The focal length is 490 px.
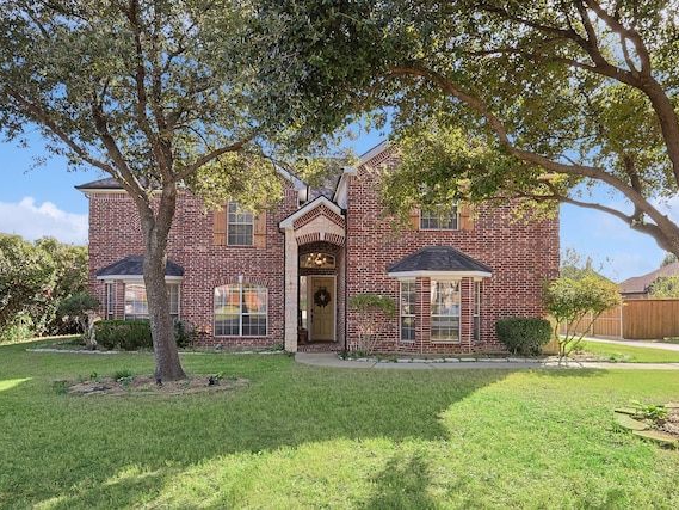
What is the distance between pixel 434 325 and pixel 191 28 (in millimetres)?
10048

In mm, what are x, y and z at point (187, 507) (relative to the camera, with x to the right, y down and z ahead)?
(-1247, 2071, 4054)

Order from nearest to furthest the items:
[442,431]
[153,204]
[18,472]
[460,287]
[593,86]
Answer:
[18,472] → [442,431] → [593,86] → [460,287] → [153,204]

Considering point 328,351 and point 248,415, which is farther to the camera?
point 328,351

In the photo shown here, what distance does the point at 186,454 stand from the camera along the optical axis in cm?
536

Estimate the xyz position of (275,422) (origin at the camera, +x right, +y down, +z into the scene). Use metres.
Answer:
(-0.88, 2.28, 6.73)

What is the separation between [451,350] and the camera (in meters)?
14.5

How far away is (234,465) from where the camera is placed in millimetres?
5019

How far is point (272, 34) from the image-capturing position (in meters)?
5.13

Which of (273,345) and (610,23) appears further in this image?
(273,345)

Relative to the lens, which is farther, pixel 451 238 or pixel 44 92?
pixel 451 238

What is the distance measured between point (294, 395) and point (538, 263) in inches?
389

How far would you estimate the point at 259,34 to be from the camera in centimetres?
544

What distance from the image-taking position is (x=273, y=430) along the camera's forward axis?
6317 mm

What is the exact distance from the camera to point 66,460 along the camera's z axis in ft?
17.1

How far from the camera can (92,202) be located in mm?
17998

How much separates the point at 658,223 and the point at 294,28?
5.61 metres

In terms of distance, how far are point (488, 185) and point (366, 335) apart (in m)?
8.71

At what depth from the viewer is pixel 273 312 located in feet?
55.1

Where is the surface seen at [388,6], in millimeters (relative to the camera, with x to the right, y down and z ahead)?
(518, -2629, 5229)

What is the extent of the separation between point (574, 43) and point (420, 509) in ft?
23.8

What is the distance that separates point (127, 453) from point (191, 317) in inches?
449

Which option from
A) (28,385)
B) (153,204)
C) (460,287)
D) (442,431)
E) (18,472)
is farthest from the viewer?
(153,204)
